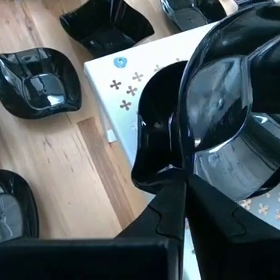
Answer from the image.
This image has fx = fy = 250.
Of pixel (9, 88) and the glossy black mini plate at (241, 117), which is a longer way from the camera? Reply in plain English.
Probably pixel (9, 88).
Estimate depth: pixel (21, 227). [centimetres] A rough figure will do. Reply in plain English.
25 centimetres, roughly.
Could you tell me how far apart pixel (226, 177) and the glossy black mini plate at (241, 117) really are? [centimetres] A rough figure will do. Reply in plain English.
Roughly 3 centimetres.
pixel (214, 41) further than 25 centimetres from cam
no
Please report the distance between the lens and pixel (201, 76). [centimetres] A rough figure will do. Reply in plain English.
I'd estimate 12 centimetres.
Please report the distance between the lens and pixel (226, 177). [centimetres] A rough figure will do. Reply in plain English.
Looks like 12 centimetres.
